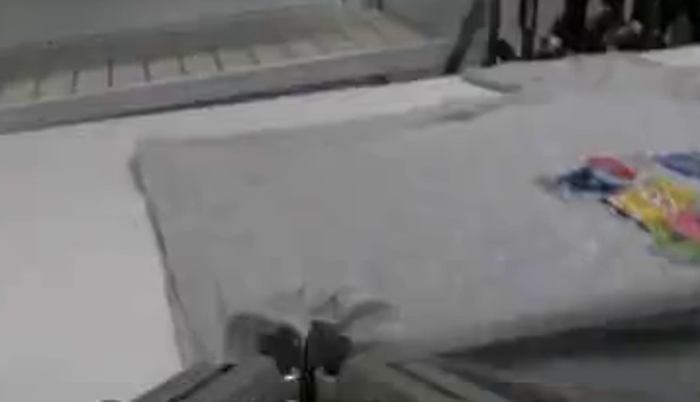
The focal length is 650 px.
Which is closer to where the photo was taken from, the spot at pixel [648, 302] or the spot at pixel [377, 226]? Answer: spot at pixel [648, 302]
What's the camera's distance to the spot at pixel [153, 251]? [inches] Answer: 15.9
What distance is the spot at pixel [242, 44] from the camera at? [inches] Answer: 45.0
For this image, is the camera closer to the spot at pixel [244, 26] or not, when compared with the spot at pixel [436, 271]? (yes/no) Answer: No.
